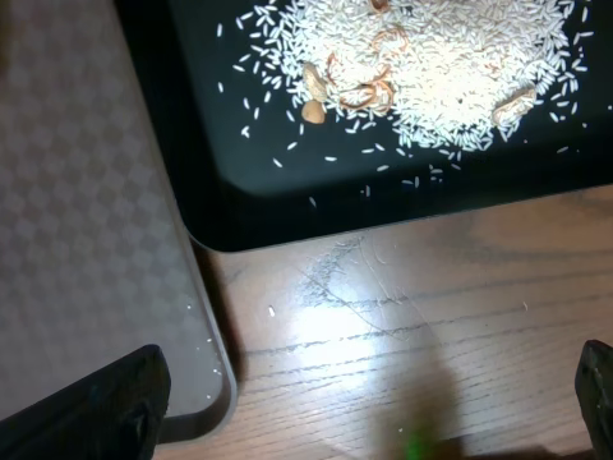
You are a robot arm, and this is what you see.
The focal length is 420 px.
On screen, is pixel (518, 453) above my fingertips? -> No
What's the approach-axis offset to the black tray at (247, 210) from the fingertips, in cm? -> Approx. 16.8cm
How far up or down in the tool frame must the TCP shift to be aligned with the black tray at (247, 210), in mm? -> 26mm down
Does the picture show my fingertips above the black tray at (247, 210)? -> No
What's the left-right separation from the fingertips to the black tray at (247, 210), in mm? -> 74mm left
